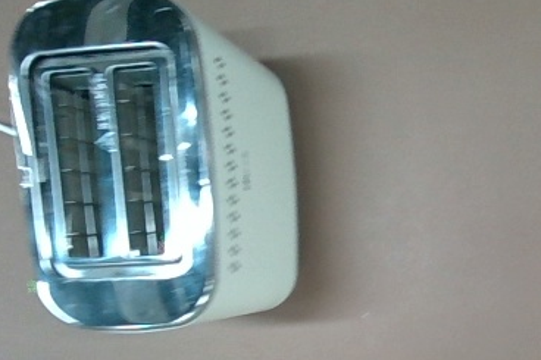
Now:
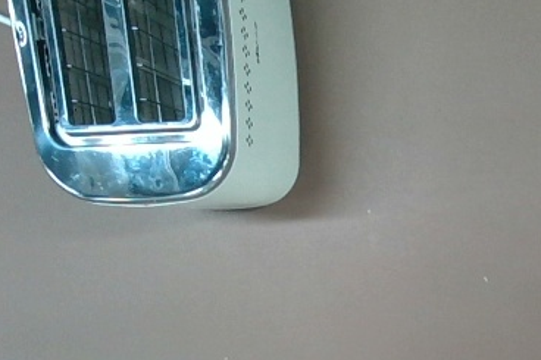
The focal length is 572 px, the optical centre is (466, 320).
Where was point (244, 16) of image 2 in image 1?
[232, 150]
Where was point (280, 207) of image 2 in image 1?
[281, 311]
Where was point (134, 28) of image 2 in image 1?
[129, 167]
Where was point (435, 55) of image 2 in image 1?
[432, 162]
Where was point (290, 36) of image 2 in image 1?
[289, 150]
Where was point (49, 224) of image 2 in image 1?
[70, 325]
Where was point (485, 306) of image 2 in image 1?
out of view
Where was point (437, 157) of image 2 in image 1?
[434, 262]
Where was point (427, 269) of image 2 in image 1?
out of view
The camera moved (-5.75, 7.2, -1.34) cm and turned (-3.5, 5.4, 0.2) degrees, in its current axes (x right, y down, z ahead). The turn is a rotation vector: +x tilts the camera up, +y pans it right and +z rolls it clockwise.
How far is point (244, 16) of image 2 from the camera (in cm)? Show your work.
In image 1: (232, 150)
Lens distortion: small
Corrected for the turn = (232, 150) rotated by (3.5, -5.4, -0.2) degrees = (160, 103)
Shift in y = 103 - 16 = 87 px
Pixels from centre = 103 - 320 = -217 px
Depth = (focal length · move down - pixels from centre · move ahead) / shift = (572 · 7.2 - (-217) · (-1.34)) / 87 = (4118.4 - 290.78) / 87 = 3827.62 / 87 = 44.0 cm
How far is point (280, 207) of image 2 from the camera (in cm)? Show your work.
In image 1: (281, 311)
Lens distortion: small
Corrected for the turn = (281, 311) rotated by (3.5, -5.4, -0.2) degrees = (219, 276)
Shift in y = 276 - 207 = 69 px
Pixels from centre = 276 - 320 = -44 px
Depth = (focal length · move down - pixels from centre · move ahead) / shift = (572 · 7.2 - (-44) · (-1.34)) / 69 = (4118.4 - 58.96) / 69 = 4059.44 / 69 = 58.8 cm
